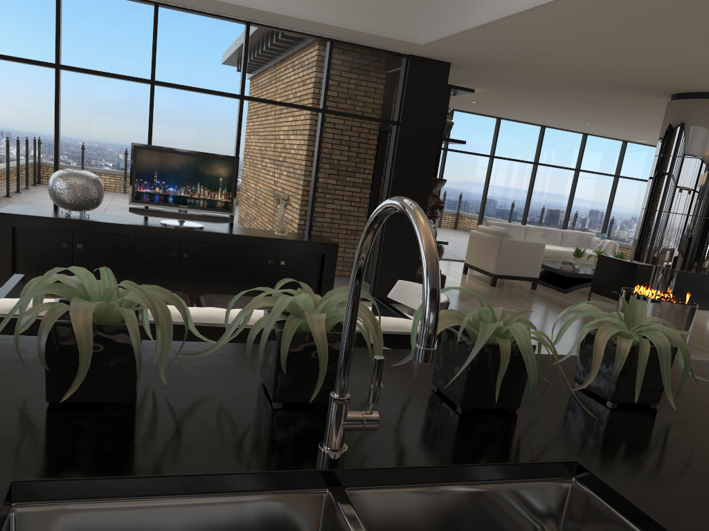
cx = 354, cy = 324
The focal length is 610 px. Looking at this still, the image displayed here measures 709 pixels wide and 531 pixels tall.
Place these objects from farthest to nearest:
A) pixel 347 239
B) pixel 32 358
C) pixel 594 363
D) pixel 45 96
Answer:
pixel 347 239
pixel 45 96
pixel 594 363
pixel 32 358

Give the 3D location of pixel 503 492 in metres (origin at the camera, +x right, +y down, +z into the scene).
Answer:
(0.25, 0.29, 1.05)

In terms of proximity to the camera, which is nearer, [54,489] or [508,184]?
[54,489]

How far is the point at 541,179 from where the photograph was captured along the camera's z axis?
1203 cm

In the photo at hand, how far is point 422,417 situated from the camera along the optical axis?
1.17m

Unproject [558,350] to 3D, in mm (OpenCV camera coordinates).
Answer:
(2053, 271, 6153)

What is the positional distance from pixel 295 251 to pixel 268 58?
200cm

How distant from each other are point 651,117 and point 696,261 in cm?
313

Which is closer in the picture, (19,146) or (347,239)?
(19,146)

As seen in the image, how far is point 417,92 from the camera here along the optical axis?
6.64 meters

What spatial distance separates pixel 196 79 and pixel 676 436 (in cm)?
589

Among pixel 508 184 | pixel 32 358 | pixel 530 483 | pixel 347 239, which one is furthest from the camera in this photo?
pixel 508 184

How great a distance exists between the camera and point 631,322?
1.43 metres

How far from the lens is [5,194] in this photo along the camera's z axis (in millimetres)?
5803

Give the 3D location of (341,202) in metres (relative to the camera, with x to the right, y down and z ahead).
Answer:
(-0.14, -1.35, 6.83)

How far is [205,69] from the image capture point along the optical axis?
6028 millimetres

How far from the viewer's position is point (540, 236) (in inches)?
471

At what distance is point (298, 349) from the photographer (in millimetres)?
1110

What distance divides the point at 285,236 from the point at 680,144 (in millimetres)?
4338

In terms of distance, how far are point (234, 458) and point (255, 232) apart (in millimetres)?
5381

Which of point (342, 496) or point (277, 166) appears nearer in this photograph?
point (342, 496)

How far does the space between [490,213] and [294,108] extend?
642 centimetres

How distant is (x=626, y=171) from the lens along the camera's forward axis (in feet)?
41.3
